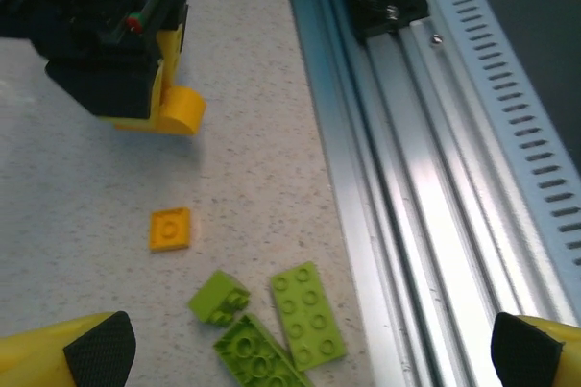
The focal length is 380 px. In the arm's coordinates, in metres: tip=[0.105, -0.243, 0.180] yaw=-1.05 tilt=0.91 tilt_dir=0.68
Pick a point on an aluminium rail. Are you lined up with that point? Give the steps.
Aluminium rail: pixel (423, 187)
Where the gripper would land if it went straight down: (365, 353)
Gap right in the picture ≈ 0.050 m
Gap up in the picture ≈ 0.115 m
Picture right, in the arm's axes = (cos(yaw), sin(yaw)) = (cos(-1.05), sin(-1.05)) = (0.498, -0.867)
Picture up, in the arm's axes = (-sin(yaw), cos(yaw)) = (0.867, 0.498)
Move = gap right * picture right + gap up * picture up = 0.050 * (0.498, -0.867) + 0.115 * (0.867, 0.498) = (0.125, 0.014) m
Target = tip + move = (0.105, -0.243) + (0.125, 0.014) = (0.230, -0.229) m
Distance to move = sqrt(0.125^2 + 0.014^2) = 0.126 m
Lined up (within 0.02 m)? 0.126 >= 0.02, so no
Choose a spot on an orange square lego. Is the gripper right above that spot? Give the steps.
Orange square lego: pixel (169, 229)
Where the gripper would land if it went straight down: (365, 353)
Gap right in the picture ≈ -0.152 m
Gap up in the picture ≈ 0.093 m
Picture right, in the arm's axes = (cos(yaw), sin(yaw)) = (cos(-1.05), sin(-1.05)) = (0.498, -0.867)
Picture up, in the arm's axes = (-sin(yaw), cos(yaw)) = (0.867, 0.498)
Move = gap right * picture right + gap up * picture up = -0.152 * (0.498, -0.867) + 0.093 * (0.867, 0.498) = (0.005, 0.178) m
Target = tip + move = (0.105, -0.243) + (0.005, 0.178) = (0.110, -0.065) m
Distance to move = sqrt(0.005^2 + 0.178^2) = 0.178 m
Lined up (within 0.02 m)? 0.178 >= 0.02, so no
